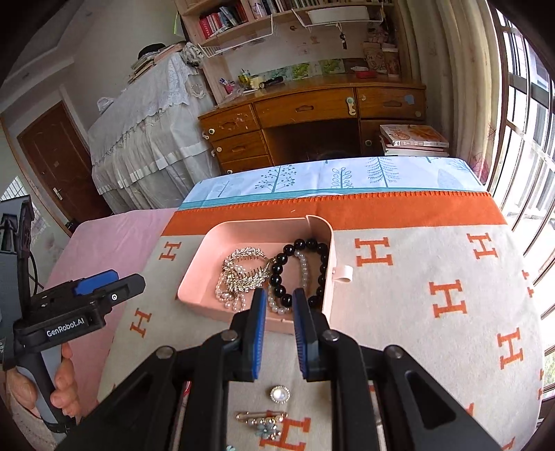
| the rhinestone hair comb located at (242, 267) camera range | 29 cm |
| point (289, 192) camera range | 38 cm |
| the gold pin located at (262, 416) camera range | 16 cm |
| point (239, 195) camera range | 42 cm |
